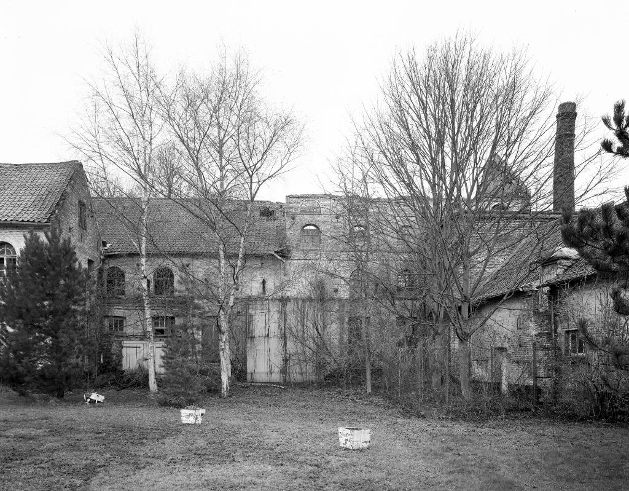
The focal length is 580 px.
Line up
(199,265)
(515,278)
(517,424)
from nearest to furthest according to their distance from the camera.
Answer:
(517,424)
(515,278)
(199,265)

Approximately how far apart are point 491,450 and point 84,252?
19947 mm

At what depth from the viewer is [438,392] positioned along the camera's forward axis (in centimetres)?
1530

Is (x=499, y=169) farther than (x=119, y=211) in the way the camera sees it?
No

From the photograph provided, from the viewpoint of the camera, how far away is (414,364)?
1786cm

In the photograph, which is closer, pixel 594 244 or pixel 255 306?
pixel 594 244

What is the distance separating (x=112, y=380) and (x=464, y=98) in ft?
51.9

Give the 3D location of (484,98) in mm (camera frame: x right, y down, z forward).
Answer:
(3981, -3442, 13500)

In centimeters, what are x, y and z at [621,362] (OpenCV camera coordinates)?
(395, 151, 741)

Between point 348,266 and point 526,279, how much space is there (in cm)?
867

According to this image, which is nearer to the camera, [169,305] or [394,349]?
[394,349]

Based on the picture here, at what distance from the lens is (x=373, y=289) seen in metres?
21.7

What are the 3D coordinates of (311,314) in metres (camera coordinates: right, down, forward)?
(-0.12, 2.91, 24.11)

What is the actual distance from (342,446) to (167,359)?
24.6ft

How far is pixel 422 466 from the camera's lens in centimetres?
919

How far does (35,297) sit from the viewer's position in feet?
54.1

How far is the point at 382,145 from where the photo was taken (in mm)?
14742

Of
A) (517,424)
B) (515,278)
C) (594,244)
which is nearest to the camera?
(594,244)

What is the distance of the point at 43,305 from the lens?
16.6m

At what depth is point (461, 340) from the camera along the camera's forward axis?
1450cm

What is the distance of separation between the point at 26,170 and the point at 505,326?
20.0 m

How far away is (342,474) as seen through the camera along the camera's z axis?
8586mm

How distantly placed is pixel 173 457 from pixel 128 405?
8.35 metres
